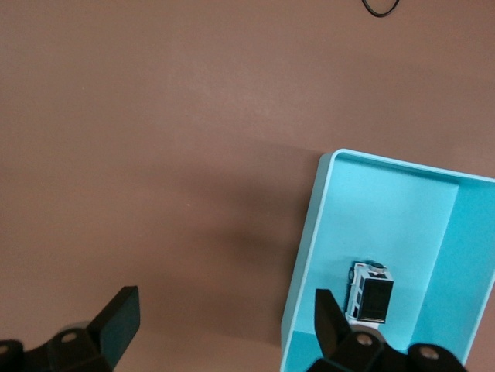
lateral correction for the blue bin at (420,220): right
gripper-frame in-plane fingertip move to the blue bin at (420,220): right 11in, down 1in
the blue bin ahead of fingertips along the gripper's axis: 12in
